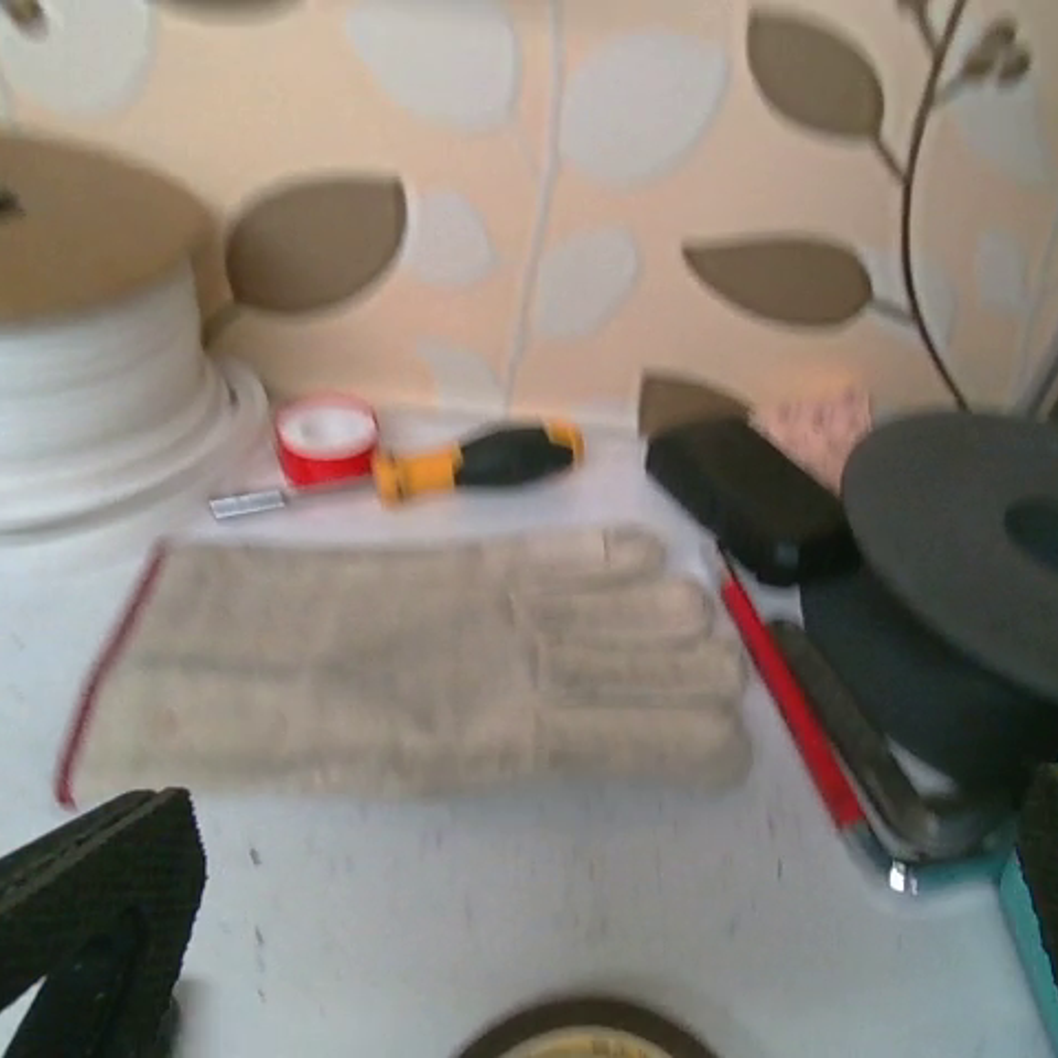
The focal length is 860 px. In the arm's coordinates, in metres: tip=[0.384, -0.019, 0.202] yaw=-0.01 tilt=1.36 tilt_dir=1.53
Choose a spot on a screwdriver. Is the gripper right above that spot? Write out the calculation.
Screwdriver: pixel (516, 452)
Spot straight below the gripper: below the picture
Offset right in the picture: about -0.018 m
Offset up in the picture: about 0.305 m
Picture right, in the arm's axes = (cos(yaw), sin(yaw)) = (cos(-0.01), sin(-0.01)) = (1.000, -0.010)
Picture up, in the arm's axes = (-sin(yaw), cos(yaw)) = (0.010, 1.000)
Move = offset right * picture right + offset up * picture up = -0.018 * (1.000, -0.010) + 0.305 * (0.010, 1.000) = (-0.015, 0.305) m
Goal = tip + move = (0.384, -0.019) + (-0.015, 0.305) = (0.369, 0.286) m
Distance to move = sqrt((-0.015)^2 + 0.305^2) = 0.305 m
Lined up (within 0.02 m)? 0.305 >= 0.02, so no
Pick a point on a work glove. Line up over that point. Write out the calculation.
Work glove: pixel (448, 666)
Spot straight below the gripper: below the picture
Offset right in the picture: about -0.034 m
Offset up in the picture: about 0.169 m
Picture right, in the arm's axes = (cos(yaw), sin(yaw)) = (cos(-0.01), sin(-0.01)) = (1.000, -0.010)
Picture up, in the arm's axes = (-sin(yaw), cos(yaw)) = (0.010, 1.000)
Move = offset right * picture right + offset up * picture up = -0.034 * (1.000, -0.010) + 0.169 * (0.010, 1.000) = (-0.032, 0.169) m
Goal = tip + move = (0.384, -0.019) + (-0.032, 0.169) = (0.352, 0.150) m
Distance to move = sqrt((-0.032)^2 + 0.169^2) = 0.172 m
Lined up already (within 0.02 m)? 0.172 >= 0.02, so no
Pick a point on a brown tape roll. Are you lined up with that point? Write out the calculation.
Brown tape roll: pixel (12, 225)
Spot straight below the gripper: below the picture
Offset right in the picture: about -0.236 m
Offset up in the picture: about 0.294 m
Picture right, in the arm's axes = (cos(yaw), sin(yaw)) = (cos(-0.01), sin(-0.01)) = (1.000, -0.010)
Picture up, in the arm's axes = (-sin(yaw), cos(yaw)) = (0.010, 1.000)
Move = offset right * picture right + offset up * picture up = -0.236 * (1.000, -0.010) + 0.294 * (0.010, 1.000) = (-0.233, 0.296) m
Goal = tip + move = (0.384, -0.019) + (-0.233, 0.296) = (0.151, 0.277) m
Distance to move = sqrt((-0.233)^2 + 0.296^2) = 0.377 m
Lined up (within 0.02 m)? 0.377 >= 0.02, so no
